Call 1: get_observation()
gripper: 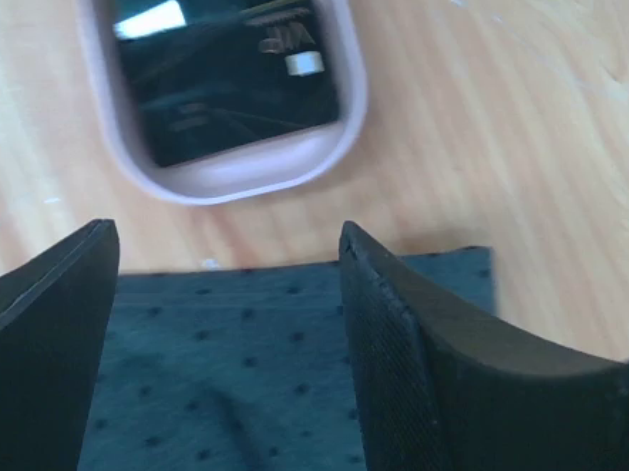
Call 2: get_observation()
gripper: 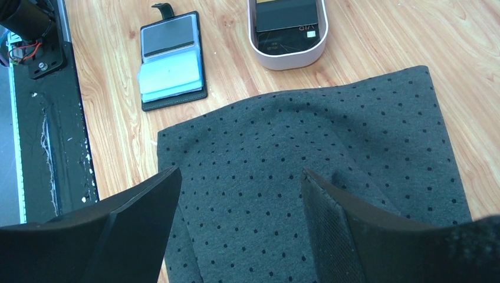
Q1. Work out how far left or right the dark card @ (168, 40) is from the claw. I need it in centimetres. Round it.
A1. 12 cm left

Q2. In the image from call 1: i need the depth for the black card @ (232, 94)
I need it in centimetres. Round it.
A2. about 26 cm

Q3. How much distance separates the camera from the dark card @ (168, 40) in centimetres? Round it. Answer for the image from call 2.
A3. about 40 cm

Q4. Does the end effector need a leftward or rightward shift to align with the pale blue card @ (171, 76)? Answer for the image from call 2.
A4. left

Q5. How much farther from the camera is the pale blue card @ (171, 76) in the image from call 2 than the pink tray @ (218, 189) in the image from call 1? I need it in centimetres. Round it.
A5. 11 cm

